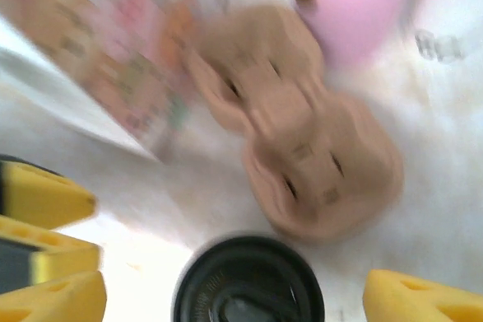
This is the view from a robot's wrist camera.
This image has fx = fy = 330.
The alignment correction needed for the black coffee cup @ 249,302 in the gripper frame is 1 centimeter to the right and 7 centimeters down.
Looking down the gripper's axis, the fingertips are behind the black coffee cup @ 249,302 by 6 centimeters.
